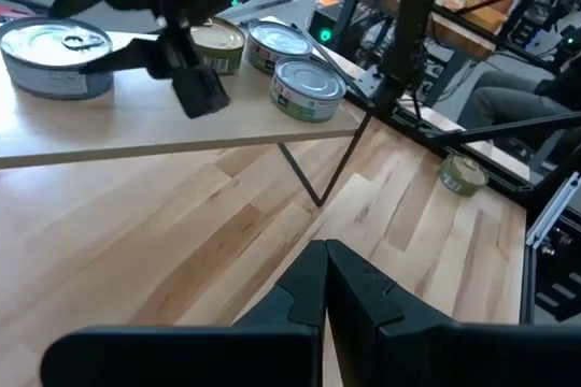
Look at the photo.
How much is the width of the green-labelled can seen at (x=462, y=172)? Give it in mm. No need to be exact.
Width-wise, the green-labelled can seen at (x=462, y=172) comes in at 82 mm.
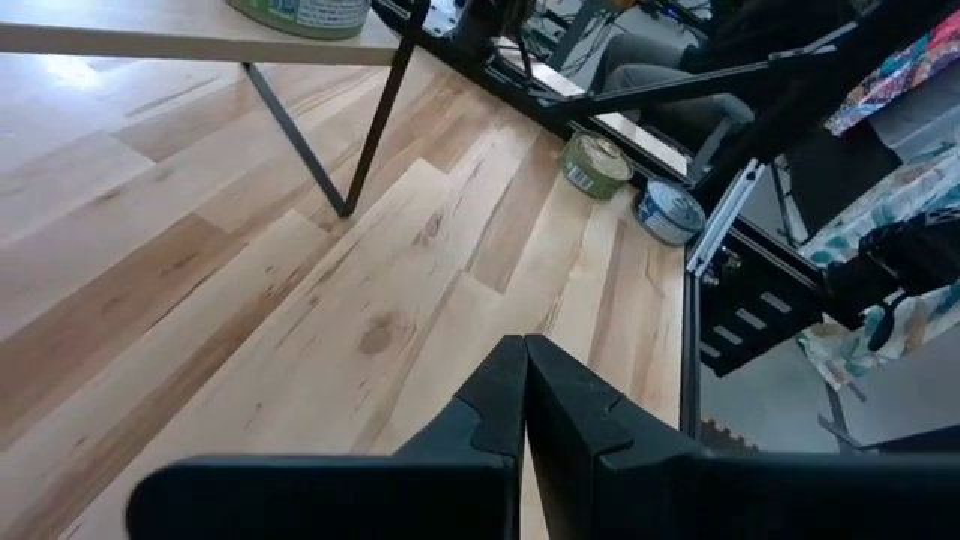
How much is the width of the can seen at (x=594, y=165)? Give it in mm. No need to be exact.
Width-wise, the can seen at (x=594, y=165) comes in at 78 mm.
